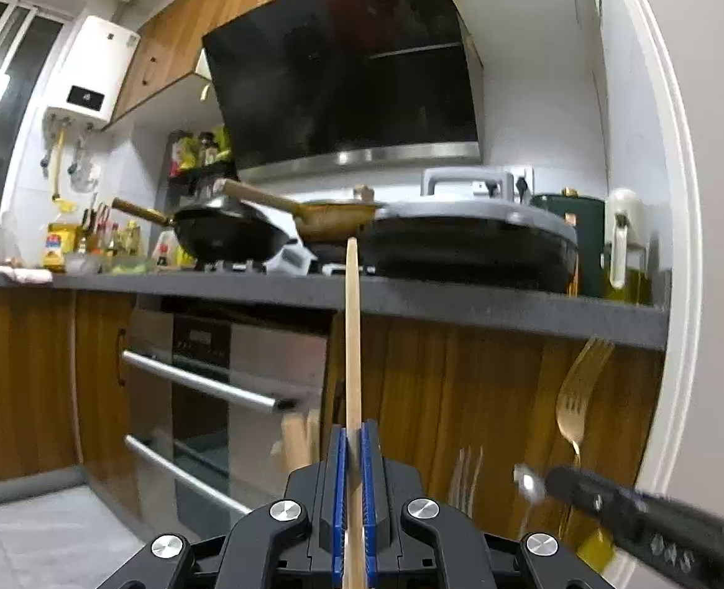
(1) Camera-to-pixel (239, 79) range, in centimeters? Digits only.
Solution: 113.9
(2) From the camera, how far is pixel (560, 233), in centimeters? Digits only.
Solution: 45.1
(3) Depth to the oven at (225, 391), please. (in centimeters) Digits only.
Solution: 57.2
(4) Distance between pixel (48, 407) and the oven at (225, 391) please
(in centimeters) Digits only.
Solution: 94.0
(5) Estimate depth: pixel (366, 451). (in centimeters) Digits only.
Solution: 10.2
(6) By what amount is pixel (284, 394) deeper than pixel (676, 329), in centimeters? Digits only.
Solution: 30.2
